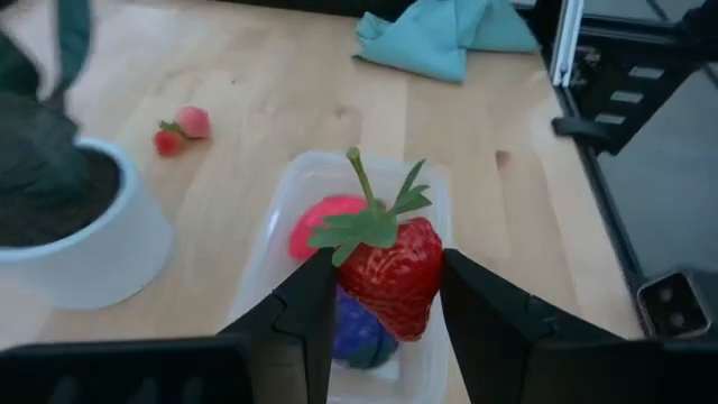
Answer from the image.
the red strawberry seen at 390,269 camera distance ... 9.3cm.
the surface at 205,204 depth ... 30.8cm.
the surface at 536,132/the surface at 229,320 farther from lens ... The surface at 536,132.
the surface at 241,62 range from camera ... 44.2cm.
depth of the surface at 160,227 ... 26.6cm.
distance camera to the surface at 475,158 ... 36.3cm.
